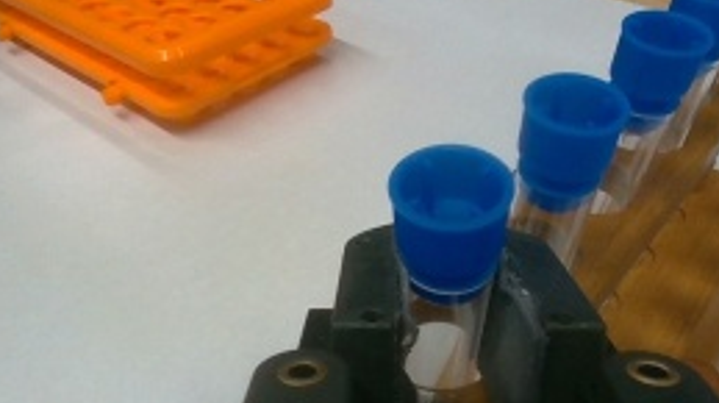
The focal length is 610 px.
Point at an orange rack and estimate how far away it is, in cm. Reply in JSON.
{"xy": [176, 20], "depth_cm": 31.8}
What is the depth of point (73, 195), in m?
0.288
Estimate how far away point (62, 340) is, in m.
0.224
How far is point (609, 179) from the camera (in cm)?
13.0
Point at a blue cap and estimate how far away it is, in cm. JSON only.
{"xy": [453, 268], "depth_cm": 7.6}
